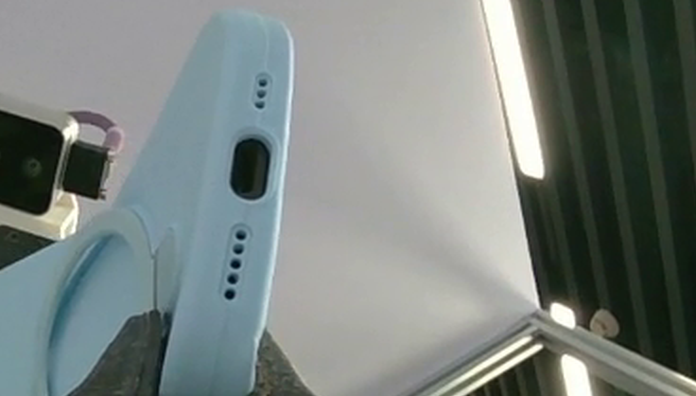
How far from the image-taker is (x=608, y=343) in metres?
0.992

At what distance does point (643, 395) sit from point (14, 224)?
0.782 metres

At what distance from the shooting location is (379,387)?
988mm

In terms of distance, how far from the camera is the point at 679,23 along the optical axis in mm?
2230

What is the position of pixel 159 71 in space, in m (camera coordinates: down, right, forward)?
(-0.120, -0.180, 0.760)

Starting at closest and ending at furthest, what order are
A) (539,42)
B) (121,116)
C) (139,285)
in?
(139,285)
(121,116)
(539,42)

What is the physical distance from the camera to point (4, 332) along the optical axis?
0.199 meters

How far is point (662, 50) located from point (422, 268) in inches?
63.83

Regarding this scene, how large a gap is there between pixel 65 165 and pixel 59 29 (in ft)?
1.394

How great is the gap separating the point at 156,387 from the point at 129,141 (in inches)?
27.03

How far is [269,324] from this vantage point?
2.920 ft

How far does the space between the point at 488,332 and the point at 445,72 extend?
0.341m

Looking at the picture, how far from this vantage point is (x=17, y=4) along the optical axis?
0.685 m

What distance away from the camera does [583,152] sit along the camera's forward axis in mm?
2766

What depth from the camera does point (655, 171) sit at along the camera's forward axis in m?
2.517

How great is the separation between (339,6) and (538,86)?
210.5cm

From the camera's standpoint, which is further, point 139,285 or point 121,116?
point 121,116

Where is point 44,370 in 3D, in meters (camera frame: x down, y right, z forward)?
(0.040, -0.071, 0.179)

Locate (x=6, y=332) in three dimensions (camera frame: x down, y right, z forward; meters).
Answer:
(0.035, -0.088, 0.197)

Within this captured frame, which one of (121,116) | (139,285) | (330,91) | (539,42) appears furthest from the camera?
(539,42)

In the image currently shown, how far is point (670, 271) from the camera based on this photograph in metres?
2.640
